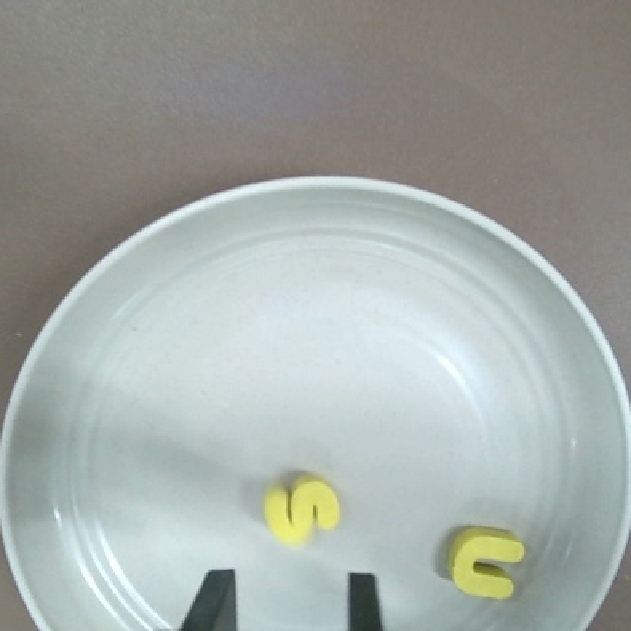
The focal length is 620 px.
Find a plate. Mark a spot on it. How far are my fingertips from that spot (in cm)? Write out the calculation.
Where the fingertips would meet: at (294, 610), depth ≈ 16.4 cm
Plate: at (353, 331), depth ≈ 20.1 cm
Ahead = object depth - fingertip depth = 20.1 - 16.4 = 3.7 cm
Right of the fingertips ≈ 1.7 cm
Down from the fingertips ≈ -7.7 cm
Total distance = √(ahead² + right² + down²) = √(3.7² + 1.7² + (-7.7)²) = 8.7 cm
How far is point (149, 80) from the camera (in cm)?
18.4
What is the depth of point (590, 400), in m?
0.197
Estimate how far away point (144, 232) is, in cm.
16.9
